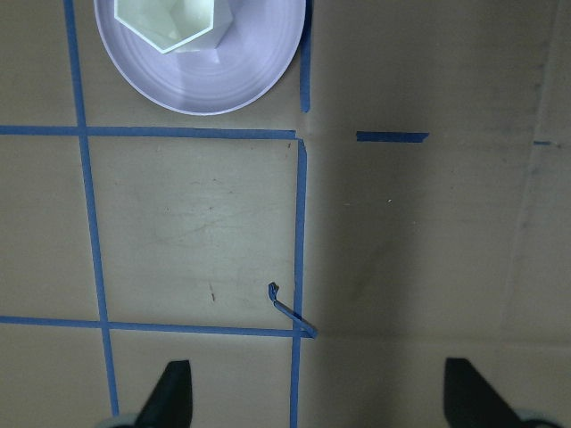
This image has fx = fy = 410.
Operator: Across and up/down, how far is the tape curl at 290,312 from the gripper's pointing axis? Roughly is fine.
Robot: left 1 centimeter, down 9 centimeters
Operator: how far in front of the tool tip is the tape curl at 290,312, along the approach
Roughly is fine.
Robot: 33 centimeters
